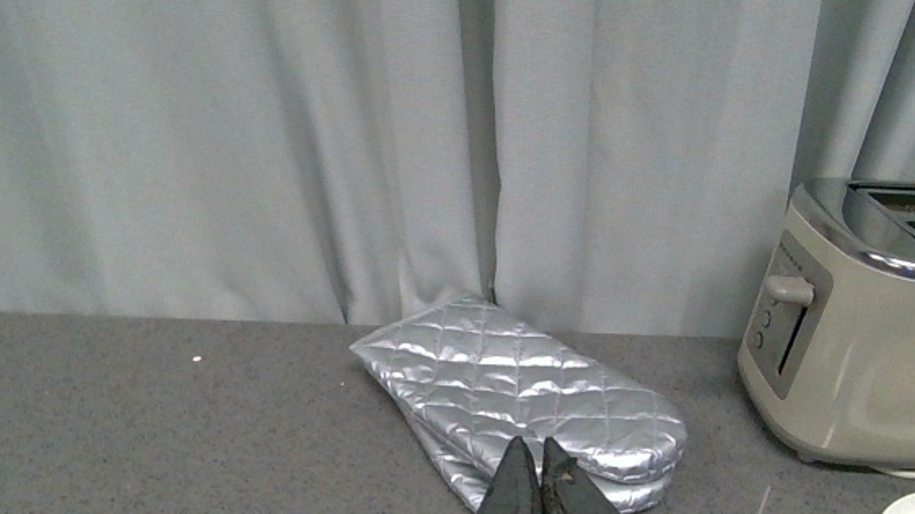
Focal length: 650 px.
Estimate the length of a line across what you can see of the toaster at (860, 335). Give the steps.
Actual size ≈ 22.1 cm
Endpoints: (860, 182), (860, 464)
Size in pixels = 464 − 182 = 282 px
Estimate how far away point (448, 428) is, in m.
0.478
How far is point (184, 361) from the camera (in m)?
0.607
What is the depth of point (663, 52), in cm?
52.5
